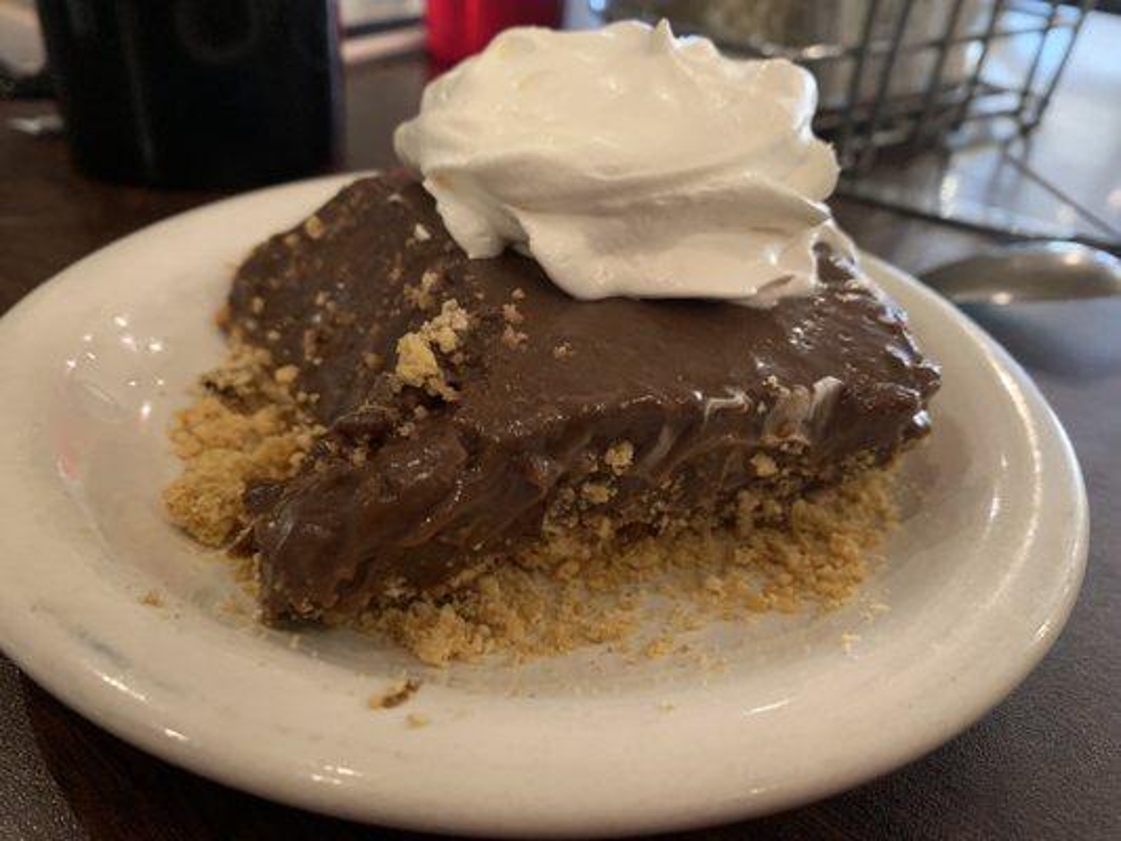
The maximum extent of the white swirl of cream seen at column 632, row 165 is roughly 7.8 centimeters.
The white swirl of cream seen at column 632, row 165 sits 27.1 centimeters from the camera.
